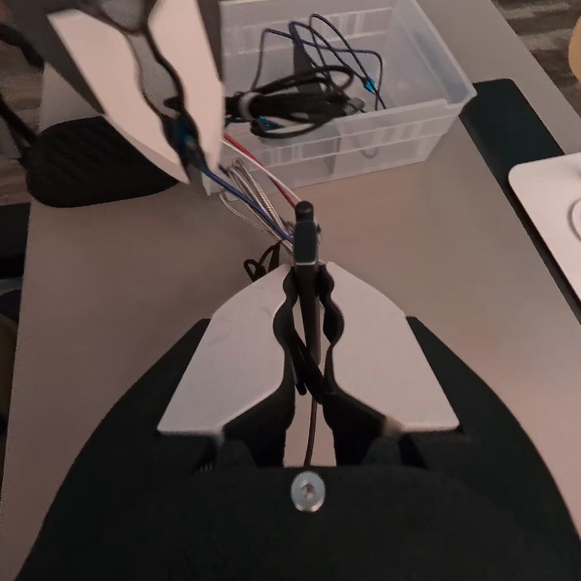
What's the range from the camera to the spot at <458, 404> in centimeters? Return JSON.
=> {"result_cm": 6.6}
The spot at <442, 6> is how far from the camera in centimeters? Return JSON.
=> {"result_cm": 50.1}
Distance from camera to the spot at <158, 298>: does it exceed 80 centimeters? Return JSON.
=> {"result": false}
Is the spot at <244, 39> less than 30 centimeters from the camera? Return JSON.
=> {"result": false}
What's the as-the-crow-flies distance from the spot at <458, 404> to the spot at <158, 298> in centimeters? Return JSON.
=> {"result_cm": 32.2}
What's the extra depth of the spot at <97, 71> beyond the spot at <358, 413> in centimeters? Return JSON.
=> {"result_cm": 8.9}
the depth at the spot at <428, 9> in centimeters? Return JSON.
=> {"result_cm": 49.8}
